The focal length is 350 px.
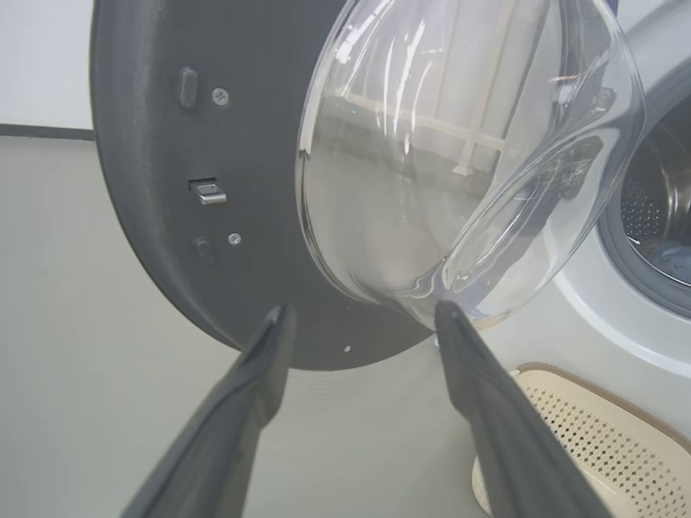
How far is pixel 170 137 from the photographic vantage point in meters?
0.17

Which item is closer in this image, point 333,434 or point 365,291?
point 365,291

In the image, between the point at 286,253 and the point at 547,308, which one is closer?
the point at 286,253

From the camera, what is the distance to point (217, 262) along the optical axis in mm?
207

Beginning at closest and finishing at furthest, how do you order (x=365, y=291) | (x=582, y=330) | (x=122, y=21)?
(x=122, y=21) < (x=365, y=291) < (x=582, y=330)

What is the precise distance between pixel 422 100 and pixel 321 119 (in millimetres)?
54

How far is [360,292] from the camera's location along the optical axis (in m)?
0.26

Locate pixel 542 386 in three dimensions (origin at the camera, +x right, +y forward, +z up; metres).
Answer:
(0.324, 0.554, -0.212)

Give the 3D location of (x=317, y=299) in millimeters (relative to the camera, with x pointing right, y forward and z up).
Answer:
(-19, 260, -30)

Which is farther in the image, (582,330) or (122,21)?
(582,330)

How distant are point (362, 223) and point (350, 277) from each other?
0.04 metres

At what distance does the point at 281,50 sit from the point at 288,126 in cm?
3.6

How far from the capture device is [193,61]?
0.16 meters

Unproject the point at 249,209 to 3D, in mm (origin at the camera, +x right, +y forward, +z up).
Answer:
(-53, 201, 28)

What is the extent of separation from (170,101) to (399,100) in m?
0.11

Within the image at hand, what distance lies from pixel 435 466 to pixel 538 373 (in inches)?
9.11

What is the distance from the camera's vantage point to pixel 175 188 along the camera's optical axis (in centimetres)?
17.8

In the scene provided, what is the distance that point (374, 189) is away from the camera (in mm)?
206

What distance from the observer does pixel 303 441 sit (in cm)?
53.0

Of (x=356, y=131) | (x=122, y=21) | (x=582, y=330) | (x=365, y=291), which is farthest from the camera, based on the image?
(x=582, y=330)

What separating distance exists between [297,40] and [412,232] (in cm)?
12.2

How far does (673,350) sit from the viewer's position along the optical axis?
42.4cm

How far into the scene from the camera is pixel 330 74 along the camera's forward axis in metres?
0.18
